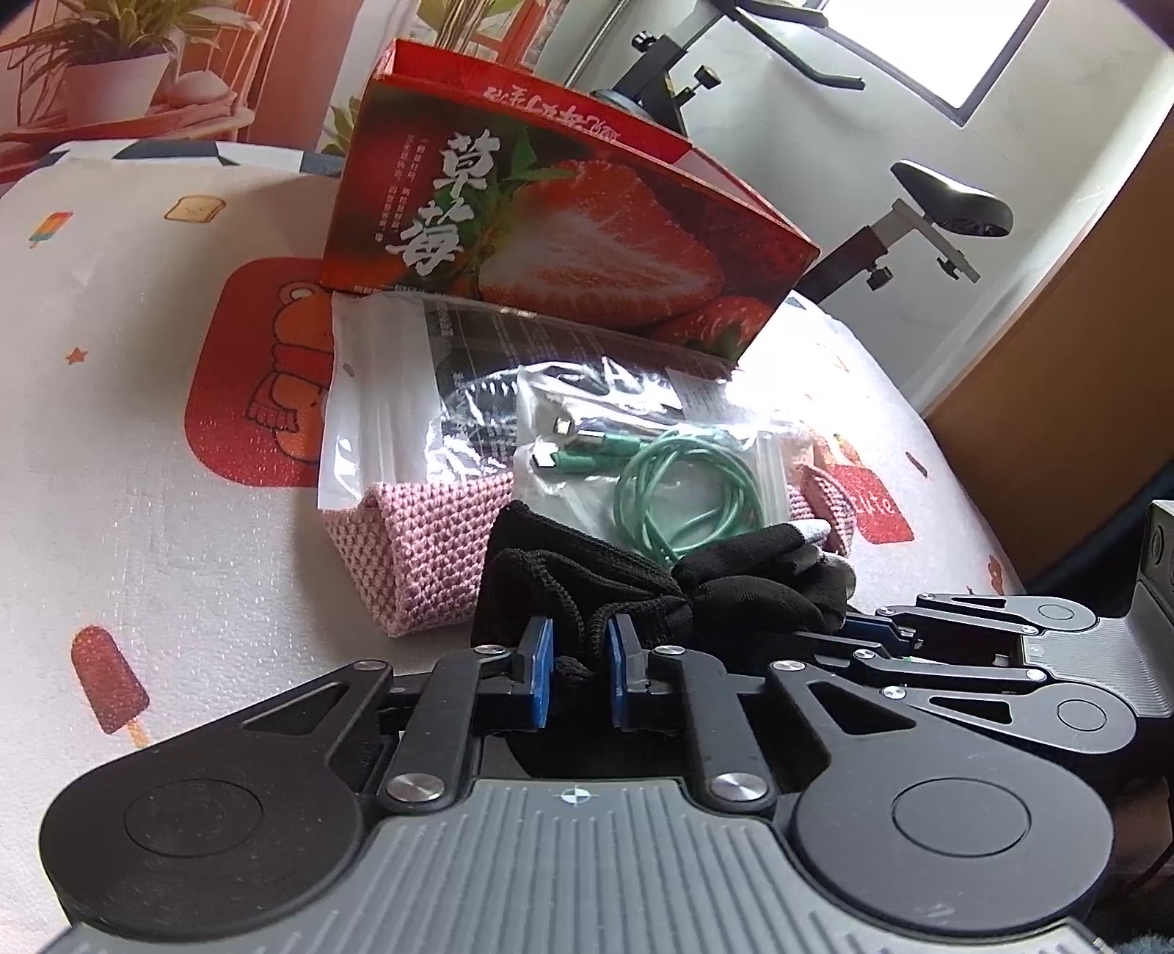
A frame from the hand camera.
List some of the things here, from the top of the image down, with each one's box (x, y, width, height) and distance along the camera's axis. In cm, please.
exercise bike: [568, 0, 445, 303], 92.2 cm
red strawberry box: [321, 40, 498, 319], 24.7 cm
green potted plant: [321, 96, 40, 61], 64.5 cm
clear plastic bag: [318, 292, 413, 218], 23.5 cm
clear plastic bag: [514, 368, 297, 197], 23.0 cm
green coiled cable: [613, 432, 150, 136], 25.1 cm
pink knitted cloth: [324, 465, 532, 171], 17.1 cm

